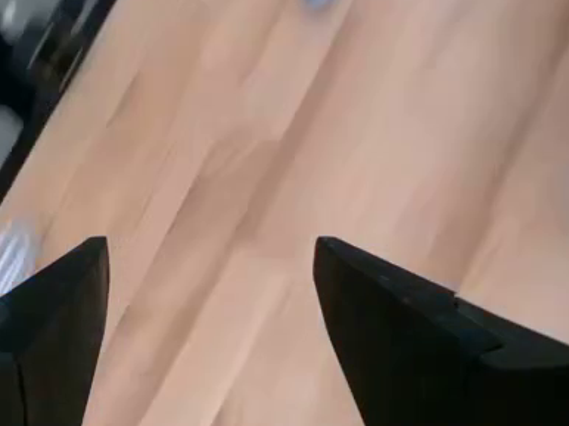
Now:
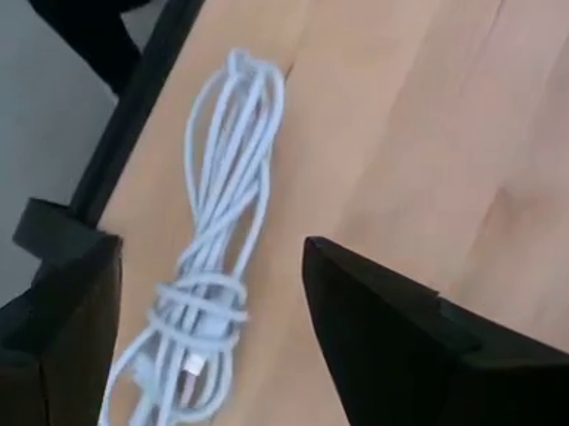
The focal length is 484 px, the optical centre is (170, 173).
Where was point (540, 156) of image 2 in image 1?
[146, 293]
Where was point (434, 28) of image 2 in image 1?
[115, 217]
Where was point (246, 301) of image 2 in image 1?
hidden
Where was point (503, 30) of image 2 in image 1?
[143, 223]
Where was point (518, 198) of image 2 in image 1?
[134, 313]
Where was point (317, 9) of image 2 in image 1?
[66, 196]
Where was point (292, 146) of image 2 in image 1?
hidden
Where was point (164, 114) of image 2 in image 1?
out of view
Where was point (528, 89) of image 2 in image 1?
[148, 256]
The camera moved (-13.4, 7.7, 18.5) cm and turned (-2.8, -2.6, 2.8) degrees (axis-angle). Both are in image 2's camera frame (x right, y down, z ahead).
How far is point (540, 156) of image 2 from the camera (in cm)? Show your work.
In image 1: (146, 293)
Lens distortion: small
Corrected for the turn = (146, 293) rotated by (2.8, 2.6, -2.8) degrees = (173, 269)
Shift in x = 173 − 540 = -367 px
Pixels from centre = 173 − 170 = 3 px
Depth = (focal length × move right − pixels from centre × move ahead) / shift = (484 × (-13.4) − 3 × 18.5) / (-367) = (-6485.6 − 55.5) / (-367) = -6541.1 / (-367) = 17.8 cm
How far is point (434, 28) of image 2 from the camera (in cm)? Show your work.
In image 1: (115, 217)
Lens distortion: small
Corrected for the turn = (115, 217) rotated by (2.8, 2.6, -2.8) degrees = (139, 195)
Shift in x = 139 − 434 = -295 px
Pixels from centre = 139 − 170 = -31 px
Depth = (focal length × move right − pixels from centre × move ahead) / shift = (484 × (-13.4) − (-31) × 18.5) / (-295) = (-6485.6 − (-573.5)) / (-295) = -5912.1 / (-295) = 20.0 cm
